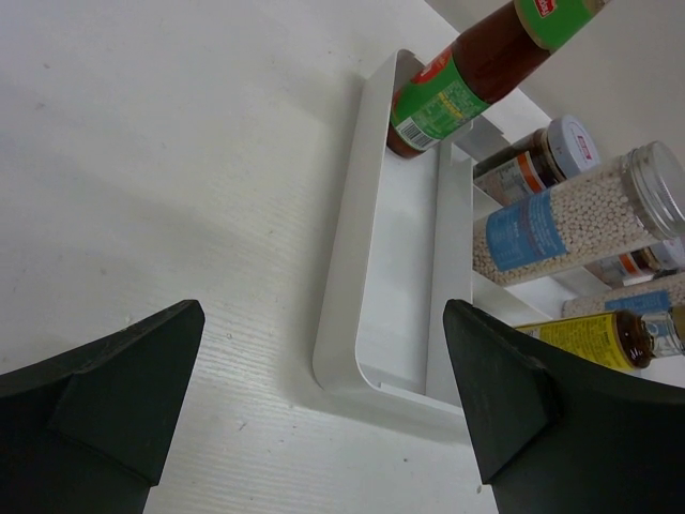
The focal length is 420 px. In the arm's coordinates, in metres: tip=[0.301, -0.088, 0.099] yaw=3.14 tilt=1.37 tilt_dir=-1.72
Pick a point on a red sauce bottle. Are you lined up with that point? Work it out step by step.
Red sauce bottle: at (505, 47)
Going straight down, the gripper lands at: (225, 354)
Gap right in the picture ≈ 0.111 m
Gap up in the picture ≈ 0.182 m
Picture right, in the arm's axes = (cos(yaw), sin(yaw)) = (cos(3.14), sin(3.14)) = (-1.000, 0.002)
Picture up, in the arm's axes = (-sin(yaw), cos(yaw)) = (-0.002, -1.000)
Move = gap right × picture right + gap up × picture up = 0.111 × (-1.000, 0.002) + 0.182 × (-0.002, -1.000) = (-0.111, -0.182) m
New position = tip + move = (0.301, -0.088) + (-0.111, -0.182) = (0.190, -0.270) m
Length of the move = √((-0.111)² + (-0.182)²) = 0.213 m
Lined up (within 0.02 m)? 0.213 ≥ 0.02, so no
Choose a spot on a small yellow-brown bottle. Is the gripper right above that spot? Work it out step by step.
Small yellow-brown bottle: at (622, 339)
Going straight down, the gripper lands at: (225, 354)
Gap right in the picture ≈ 0.207 m
Gap up in the picture ≈ 0.015 m
Picture right, in the arm's axes = (cos(yaw), sin(yaw)) = (cos(3.14), sin(3.14)) = (-1.000, 0.002)
Picture up, in the arm's axes = (-sin(yaw), cos(yaw)) = (-0.002, -1.000)
Move = gap right × picture right + gap up × picture up = 0.207 × (-1.000, 0.002) + 0.015 × (-0.002, -1.000) = (-0.207, -0.015) m
New position = tip + move = (0.301, -0.088) + (-0.207, -0.015) = (0.094, -0.103) m
Length of the move = √((-0.207)² + (-0.015)²) = 0.208 m
Lined up (within 0.02 m)? 0.208 ≥ 0.02, so no
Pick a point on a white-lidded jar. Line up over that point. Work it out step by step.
White-lidded jar: at (622, 208)
Going straight down, the gripper lands at: (225, 354)
Gap right in the picture ≈ 0.175 m
Gap up in the picture ≈ 0.082 m
Picture right, in the arm's axes = (cos(yaw), sin(yaw)) = (cos(3.14), sin(3.14)) = (-1.000, 0.002)
Picture up, in the arm's axes = (-sin(yaw), cos(yaw)) = (-0.002, -1.000)
Move = gap right × picture right + gap up × picture up = 0.175 × (-1.000, 0.002) + 0.082 × (-0.002, -1.000) = (-0.175, -0.082) m
New position = tip + move = (0.301, -0.088) + (-0.175, -0.082) = (0.126, -0.170) m
Length of the move = √((-0.175)² + (-0.082)²) = 0.193 m
Lined up already (within 0.02 m)? 0.193 ≥ 0.02, so no
